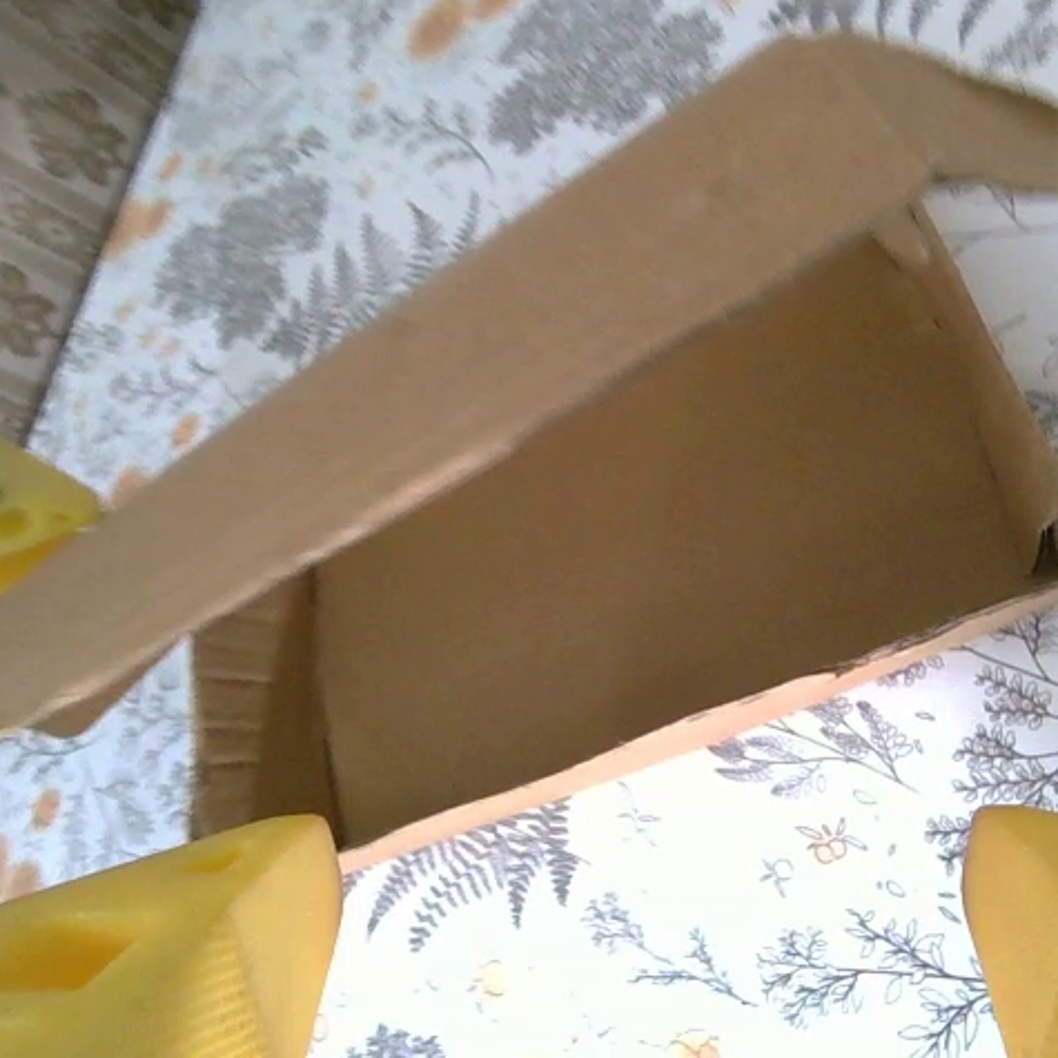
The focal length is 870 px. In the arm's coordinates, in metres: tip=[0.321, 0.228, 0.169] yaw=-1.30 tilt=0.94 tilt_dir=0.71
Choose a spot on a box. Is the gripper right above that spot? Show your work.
Box: pixel (655, 544)
Spot straight below the gripper: (965, 857)
Error right in the image ~ -0.080 m
Error up in the image ~ 0.097 m
Image right, in the arm's axes = (cos(yaw), sin(yaw)) = (cos(-1.30), sin(-1.30)) = (0.267, -0.964)
Image up, in the arm's axes = (-sin(yaw), cos(yaw)) = (0.964, 0.267)
Move = error right * image right + error up * image up = -0.080 * (0.267, -0.964) + 0.097 * (0.964, 0.267) = (0.072, 0.103) m
Goal = tip + move = (0.321, 0.228) + (0.072, 0.103) = (0.393, 0.331) m
Length of the move = sqrt(0.072**2 + 0.103**2) = 0.126 m
Lined up (within 0.02 m)? 0.126 >= 0.02, so no
